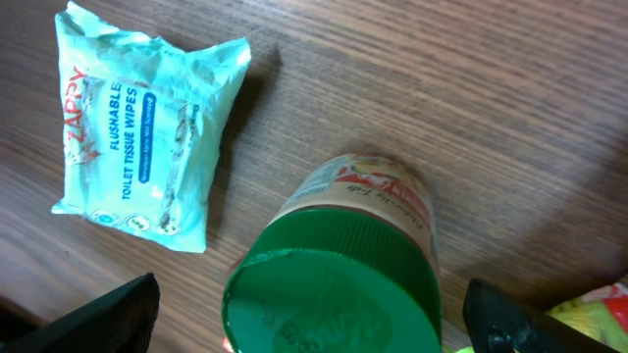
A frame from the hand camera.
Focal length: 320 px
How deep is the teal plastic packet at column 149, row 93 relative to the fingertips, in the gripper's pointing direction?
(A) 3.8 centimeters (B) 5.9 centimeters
B
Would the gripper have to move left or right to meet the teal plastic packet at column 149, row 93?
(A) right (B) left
B
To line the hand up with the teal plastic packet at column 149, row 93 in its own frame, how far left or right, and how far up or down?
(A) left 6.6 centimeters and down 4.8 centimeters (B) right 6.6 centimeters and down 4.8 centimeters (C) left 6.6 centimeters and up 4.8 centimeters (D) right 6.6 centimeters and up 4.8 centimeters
C
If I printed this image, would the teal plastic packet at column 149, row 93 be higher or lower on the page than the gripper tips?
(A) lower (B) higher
B
